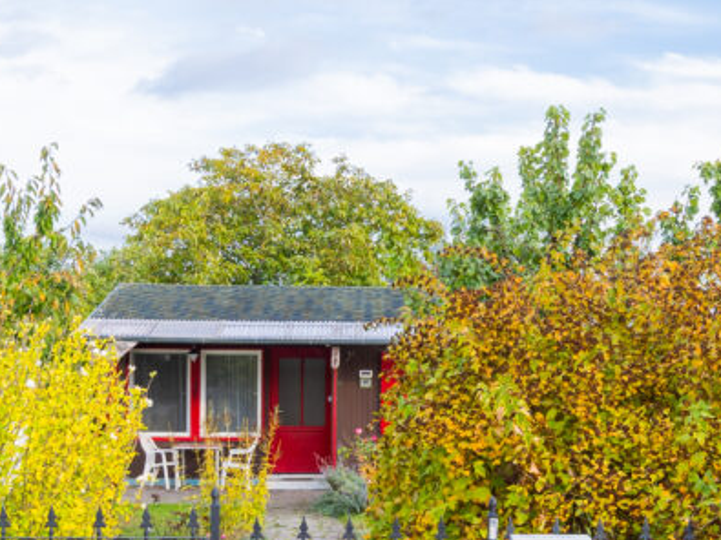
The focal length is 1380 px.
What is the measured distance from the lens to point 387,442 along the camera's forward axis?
7.24 meters

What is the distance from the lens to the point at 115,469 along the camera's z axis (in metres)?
7.78

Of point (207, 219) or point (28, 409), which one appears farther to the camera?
point (207, 219)

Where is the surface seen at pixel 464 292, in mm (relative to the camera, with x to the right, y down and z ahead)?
(534, 116, 7059)

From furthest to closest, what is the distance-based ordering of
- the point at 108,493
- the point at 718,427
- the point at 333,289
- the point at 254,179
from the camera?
the point at 254,179 > the point at 333,289 > the point at 108,493 > the point at 718,427

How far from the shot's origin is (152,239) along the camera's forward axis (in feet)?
134

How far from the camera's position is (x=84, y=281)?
42.7 feet

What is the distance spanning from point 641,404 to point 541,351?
56 cm

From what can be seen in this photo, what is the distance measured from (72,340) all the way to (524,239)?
310 inches

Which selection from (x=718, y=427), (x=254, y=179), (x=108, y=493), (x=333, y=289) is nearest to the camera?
(x=718, y=427)

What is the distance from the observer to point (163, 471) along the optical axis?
21.5 metres

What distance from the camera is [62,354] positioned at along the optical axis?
804 centimetres

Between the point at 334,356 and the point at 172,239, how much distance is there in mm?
18171

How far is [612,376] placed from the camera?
248 inches

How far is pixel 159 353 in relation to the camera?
23778 millimetres

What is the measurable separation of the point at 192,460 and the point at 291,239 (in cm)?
1726

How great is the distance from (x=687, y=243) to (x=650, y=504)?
150 cm

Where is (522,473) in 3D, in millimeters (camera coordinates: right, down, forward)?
(740, 932, 6253)

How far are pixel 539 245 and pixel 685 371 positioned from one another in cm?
849

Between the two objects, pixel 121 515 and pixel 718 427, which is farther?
pixel 121 515

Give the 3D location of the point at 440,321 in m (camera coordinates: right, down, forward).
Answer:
(0.41, 0.26, 7.04)

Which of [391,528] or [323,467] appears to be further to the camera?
[323,467]

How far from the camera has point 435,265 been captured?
53.1 feet
